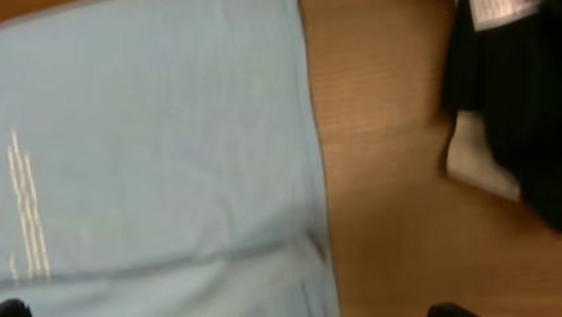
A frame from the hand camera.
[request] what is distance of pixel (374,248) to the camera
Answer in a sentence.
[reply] The camera sees pixel (374,248) at a depth of 29.3 centimeters.
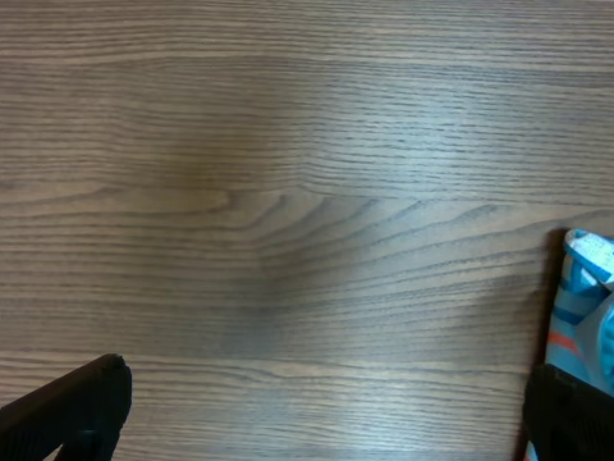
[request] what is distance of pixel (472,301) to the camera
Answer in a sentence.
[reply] The camera sees pixel (472,301) at a depth of 29.4 centimeters.
